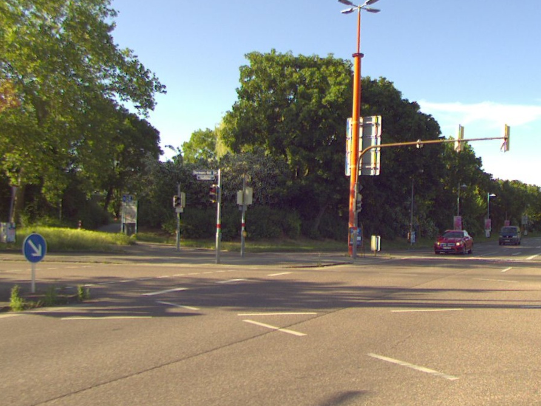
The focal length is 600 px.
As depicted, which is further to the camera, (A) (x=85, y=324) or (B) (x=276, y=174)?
(B) (x=276, y=174)

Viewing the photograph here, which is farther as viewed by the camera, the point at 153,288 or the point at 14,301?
the point at 153,288

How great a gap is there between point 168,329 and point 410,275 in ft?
37.7

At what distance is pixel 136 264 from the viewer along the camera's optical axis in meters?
21.1

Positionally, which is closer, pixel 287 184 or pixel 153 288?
pixel 153 288

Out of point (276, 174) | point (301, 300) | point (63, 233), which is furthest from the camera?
point (276, 174)

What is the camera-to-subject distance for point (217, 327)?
875 cm

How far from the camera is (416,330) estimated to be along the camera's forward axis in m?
8.71

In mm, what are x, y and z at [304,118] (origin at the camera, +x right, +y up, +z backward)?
(2180, 5158, -38556)

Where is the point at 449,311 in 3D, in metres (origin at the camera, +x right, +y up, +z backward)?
(3.23, -1.87, -10.65)

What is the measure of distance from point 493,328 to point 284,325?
3178 mm

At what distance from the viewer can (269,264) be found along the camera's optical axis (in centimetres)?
2214

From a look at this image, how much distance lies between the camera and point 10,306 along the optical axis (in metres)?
10.7

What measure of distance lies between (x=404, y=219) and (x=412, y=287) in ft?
139

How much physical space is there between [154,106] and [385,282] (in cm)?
3001

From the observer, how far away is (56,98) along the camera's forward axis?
35.4m

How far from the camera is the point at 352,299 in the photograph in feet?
40.1

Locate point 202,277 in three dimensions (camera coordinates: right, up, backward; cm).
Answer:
(-187, -197, -1661)

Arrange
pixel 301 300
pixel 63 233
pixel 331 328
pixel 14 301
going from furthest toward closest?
1. pixel 63 233
2. pixel 301 300
3. pixel 14 301
4. pixel 331 328

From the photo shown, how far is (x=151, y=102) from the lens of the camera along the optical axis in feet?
134

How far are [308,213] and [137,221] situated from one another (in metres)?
12.1

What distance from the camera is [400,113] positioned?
46.2 meters

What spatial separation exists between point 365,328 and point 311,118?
100 ft
